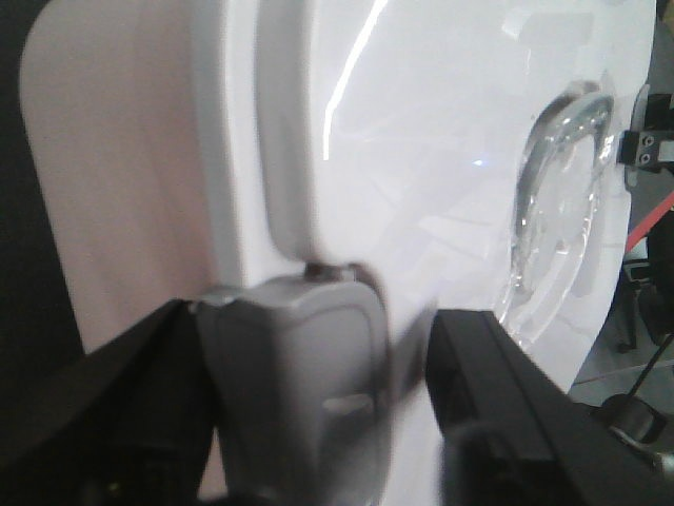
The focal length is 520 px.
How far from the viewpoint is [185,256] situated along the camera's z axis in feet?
0.326

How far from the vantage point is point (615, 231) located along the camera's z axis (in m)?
0.321

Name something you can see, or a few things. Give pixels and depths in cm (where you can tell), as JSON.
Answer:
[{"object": "black bracket", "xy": [643, 146]}, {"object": "grey latch", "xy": [299, 380], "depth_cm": 8.8}, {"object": "bin", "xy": [117, 159], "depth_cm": 10.4}, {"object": "red cable", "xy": [651, 222]}]

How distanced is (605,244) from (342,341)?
270 mm

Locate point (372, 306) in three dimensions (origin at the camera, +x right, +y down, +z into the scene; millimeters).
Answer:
(10, 15, 100)

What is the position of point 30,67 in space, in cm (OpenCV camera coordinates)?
(-6.5, -3.6, 11.6)

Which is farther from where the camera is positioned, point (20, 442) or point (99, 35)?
point (99, 35)

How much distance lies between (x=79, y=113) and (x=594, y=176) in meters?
0.218

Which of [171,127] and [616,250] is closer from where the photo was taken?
[171,127]

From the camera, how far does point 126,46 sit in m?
0.092

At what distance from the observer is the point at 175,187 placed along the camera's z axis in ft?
0.308

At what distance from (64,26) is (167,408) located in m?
0.081

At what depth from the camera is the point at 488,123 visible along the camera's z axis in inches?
5.29

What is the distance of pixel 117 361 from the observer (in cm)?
8.4

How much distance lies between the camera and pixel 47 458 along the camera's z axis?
6.2cm

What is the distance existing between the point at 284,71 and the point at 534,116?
0.343ft

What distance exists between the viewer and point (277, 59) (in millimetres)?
79

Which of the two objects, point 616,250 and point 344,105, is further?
point 616,250
